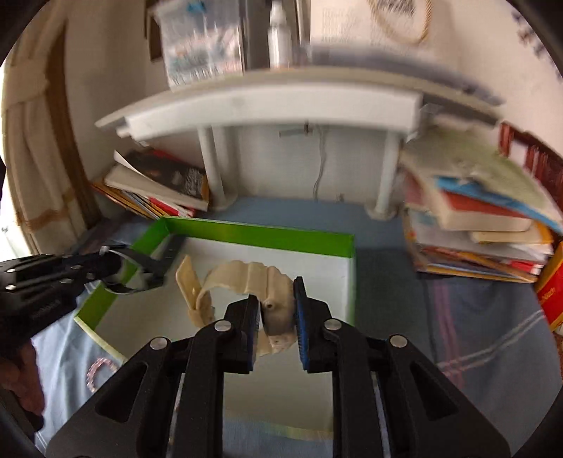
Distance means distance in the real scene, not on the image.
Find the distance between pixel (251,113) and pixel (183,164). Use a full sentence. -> The straight-line distance between pixel (251,113) and pixel (183,164) is 0.401 metres.
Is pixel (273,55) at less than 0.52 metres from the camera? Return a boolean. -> true
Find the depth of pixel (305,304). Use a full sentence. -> The depth at pixel (305,304) is 0.092 metres.
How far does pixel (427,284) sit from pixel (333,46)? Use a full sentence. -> The distance of pixel (333,46) from pixel (427,284) is about 0.302 metres.
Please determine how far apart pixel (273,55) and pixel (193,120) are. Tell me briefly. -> Straight-line distance, pixel (273,55) to pixel (193,120): 0.179 metres.
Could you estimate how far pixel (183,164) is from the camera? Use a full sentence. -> Pixel (183,164) has a depth from the camera of 0.469 metres.
